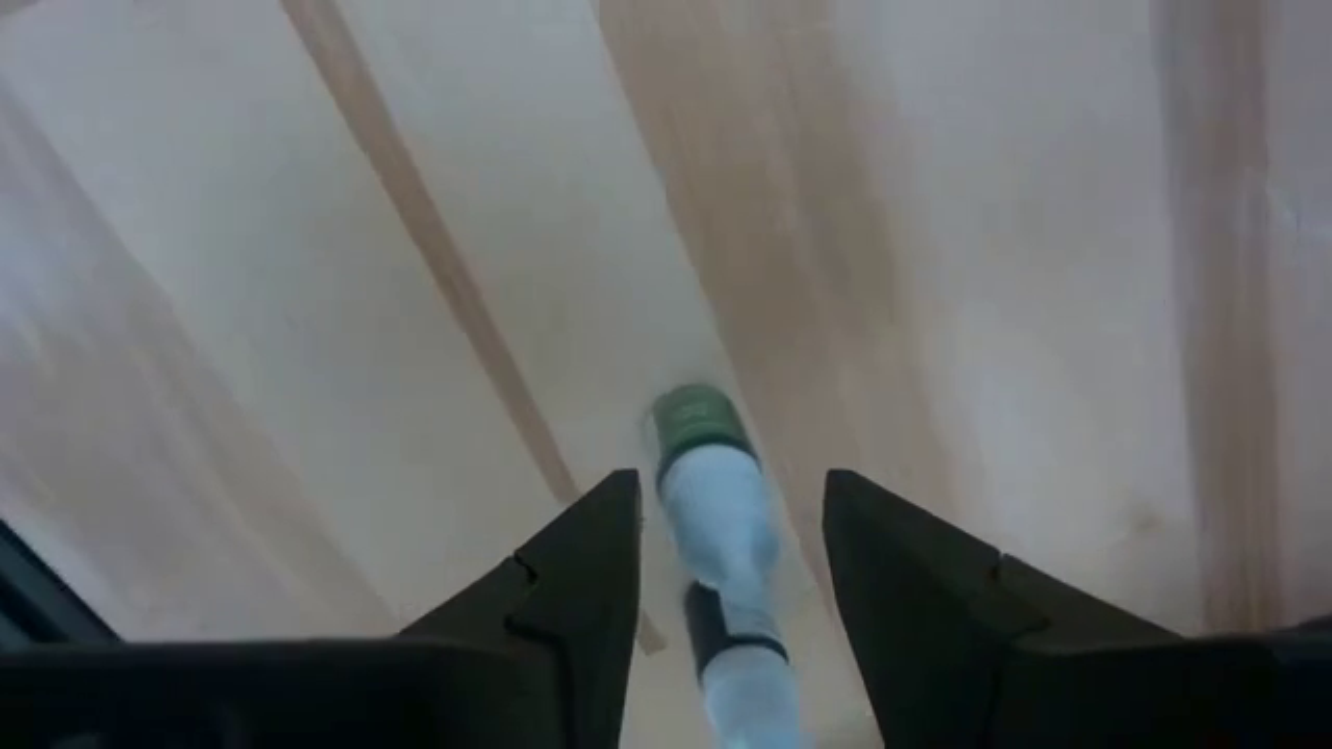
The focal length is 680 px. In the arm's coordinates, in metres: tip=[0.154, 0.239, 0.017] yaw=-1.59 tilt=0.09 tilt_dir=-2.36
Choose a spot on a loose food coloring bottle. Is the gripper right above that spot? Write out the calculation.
Loose food coloring bottle: at (708, 492)
Going straight down, the gripper lands at: (730, 480)
Error right in the image ~ -0.003 m
Error up in the image ~ -0.001 m
Image right, in the arm's axes = (cos(yaw), sin(yaw)) = (cos(-1.59), sin(-1.59)) = (-0.019, -1.000)
Image up, in the arm's axes = (-sin(yaw), cos(yaw)) = (1.000, -0.019)
Move = error right * image right + error up * image up = -0.003 * (-0.019, -1.000) + (-0.001) * (1.000, -0.019) = (-0.001, 0.003) m
Target = tip + move = (0.154, 0.239) + (-0.001, 0.003) = (0.153, 0.242) m
Distance to move = sqrt((-0.001)**2 + 0.003**2) = 0.003 m
Lined up (within 0.02 m)? 0.003 < 0.02, so yes
